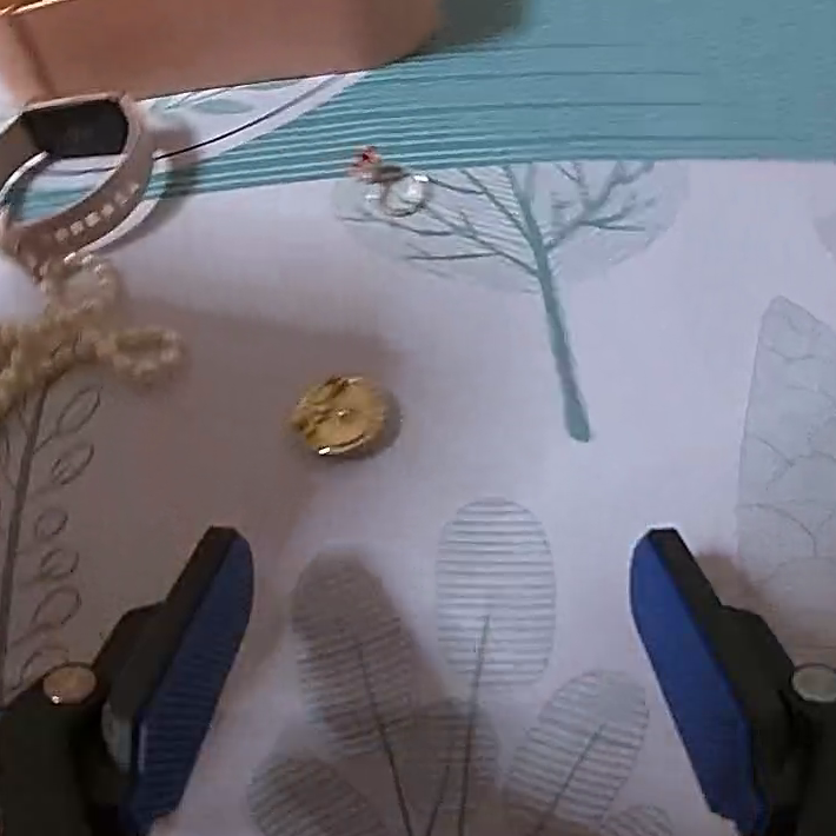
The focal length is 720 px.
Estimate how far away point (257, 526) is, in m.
0.14
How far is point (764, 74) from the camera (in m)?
0.22
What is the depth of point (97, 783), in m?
0.06
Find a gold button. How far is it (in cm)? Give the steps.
Location: (338, 415)
Opposite edges: (290, 418), (397, 418)
Size in the image = 397 - 290 = 107 px
Actual size: about 2.3 cm
Distance = focal length * actual size / size in the image = 720 * 2.3 / 107 = 15.5 cm
